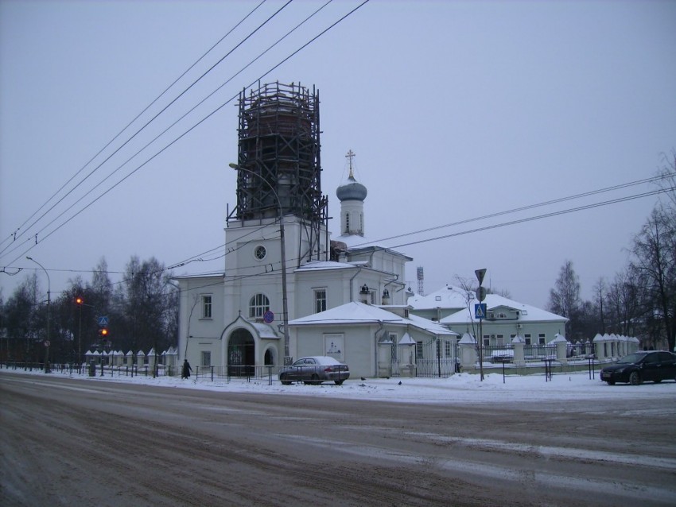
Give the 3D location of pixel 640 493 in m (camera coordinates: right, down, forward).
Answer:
(3.60, 2.86, 7.18)

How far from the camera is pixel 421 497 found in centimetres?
707

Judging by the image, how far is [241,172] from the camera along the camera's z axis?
47.8m

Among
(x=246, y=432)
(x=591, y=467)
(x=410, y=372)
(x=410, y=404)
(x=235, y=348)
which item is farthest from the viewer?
(x=235, y=348)

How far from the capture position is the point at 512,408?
55.5 feet

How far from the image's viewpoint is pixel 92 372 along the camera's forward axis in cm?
4681

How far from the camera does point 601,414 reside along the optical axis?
14.9m

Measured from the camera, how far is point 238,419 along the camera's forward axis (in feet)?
47.8

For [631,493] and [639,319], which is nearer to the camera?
[631,493]

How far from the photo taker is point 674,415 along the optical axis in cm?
1452

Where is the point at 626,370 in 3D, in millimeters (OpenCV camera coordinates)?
(11882, 4835, 24891)

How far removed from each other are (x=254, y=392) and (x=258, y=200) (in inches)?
876

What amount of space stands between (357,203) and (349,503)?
51.5 metres

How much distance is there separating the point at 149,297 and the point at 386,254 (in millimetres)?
34257

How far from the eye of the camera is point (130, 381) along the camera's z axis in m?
37.8

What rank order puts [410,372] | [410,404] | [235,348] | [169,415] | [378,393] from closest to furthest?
1. [169,415]
2. [410,404]
3. [378,393]
4. [410,372]
5. [235,348]

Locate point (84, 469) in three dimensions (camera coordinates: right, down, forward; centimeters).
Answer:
(-380, 324, 906)

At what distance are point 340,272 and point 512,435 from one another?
101 feet

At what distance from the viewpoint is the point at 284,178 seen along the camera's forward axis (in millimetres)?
47000

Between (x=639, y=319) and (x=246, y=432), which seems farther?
(x=639, y=319)

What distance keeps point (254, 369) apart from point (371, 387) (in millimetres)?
14415

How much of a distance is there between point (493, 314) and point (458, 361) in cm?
3115
